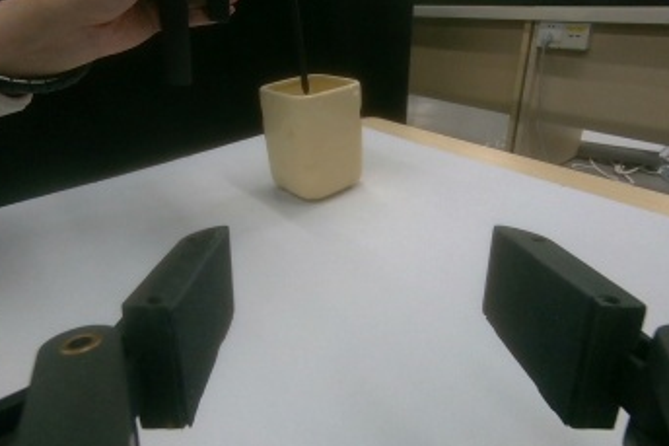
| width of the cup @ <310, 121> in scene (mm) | 96 |
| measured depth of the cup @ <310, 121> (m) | 0.396 |
